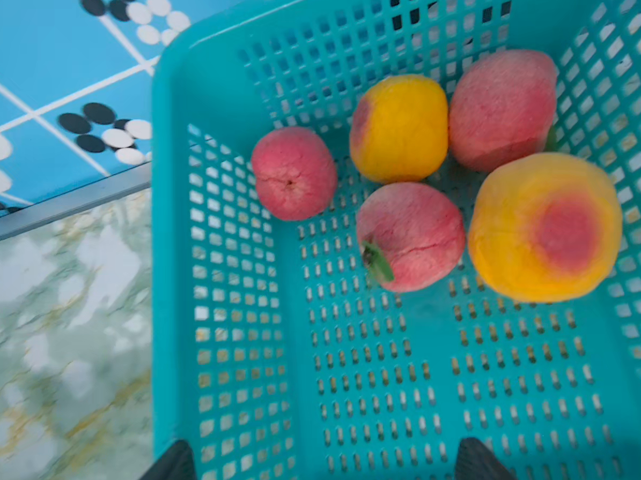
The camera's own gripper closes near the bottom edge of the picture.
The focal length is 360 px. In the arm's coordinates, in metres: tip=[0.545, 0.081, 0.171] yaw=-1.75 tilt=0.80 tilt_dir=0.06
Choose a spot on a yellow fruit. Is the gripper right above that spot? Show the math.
Yellow fruit: at (400, 118)
Spot straight below the gripper: (372, 411)
Gap right in the image ≈ 0.030 m
Gap up in the image ≈ 0.157 m
Image right, in the arm's axes = (cos(yaw), sin(yaw)) = (cos(-1.75), sin(-1.75)) = (-0.178, -0.984)
Image up, in the arm's axes = (-sin(yaw), cos(yaw)) = (0.984, -0.178)
Move = gap right × image right + gap up × image up = 0.030 × (-0.178, -0.984) + 0.157 × (0.984, -0.178) = (0.149, -0.057) m
New position = tip + move = (0.545, 0.081) + (0.149, -0.057) = (0.694, 0.024) m
Length of the move = √(0.149² + (-0.057)²) = 0.160 m
Lined up (within 0.02 m)? 0.160 ≥ 0.02, so no
